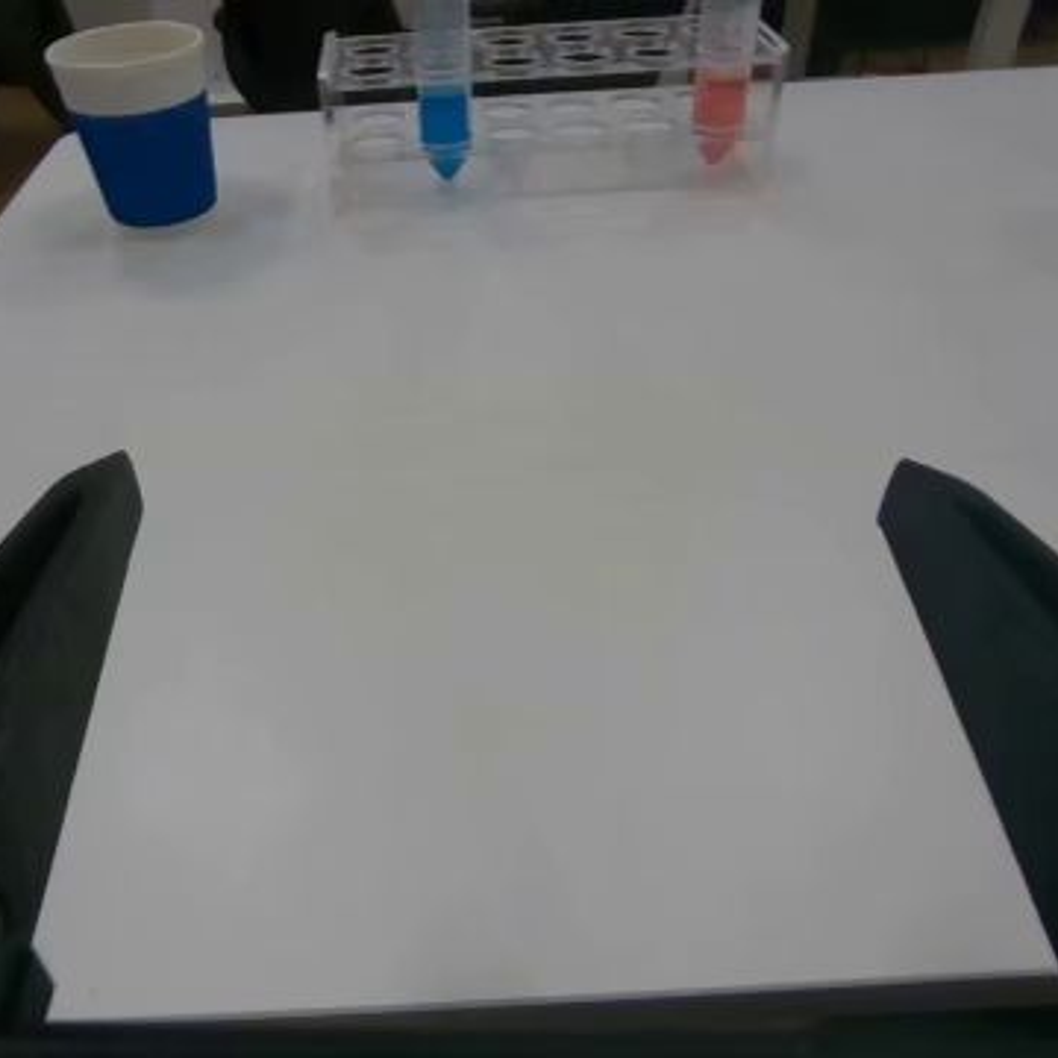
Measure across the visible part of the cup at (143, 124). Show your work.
Actual size: about 6.5 cm
Edge pixels: (77, 130), (209, 120)
Size in pixels = sqrt((209 - 77)^2 + (130 - 120)^2) = 132 px
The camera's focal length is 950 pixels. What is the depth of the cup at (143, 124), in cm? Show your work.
Distance = focal length * actual size / size in pixels = 950 * 6.5 / 132 = 46.8 cm
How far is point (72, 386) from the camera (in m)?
0.404
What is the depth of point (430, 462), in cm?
35.5
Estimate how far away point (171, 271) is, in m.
0.475
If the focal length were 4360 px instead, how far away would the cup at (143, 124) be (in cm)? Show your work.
Distance = focal length * actual size / size in pixels = 4360 * 6.5 / 132 = 214.7 cm
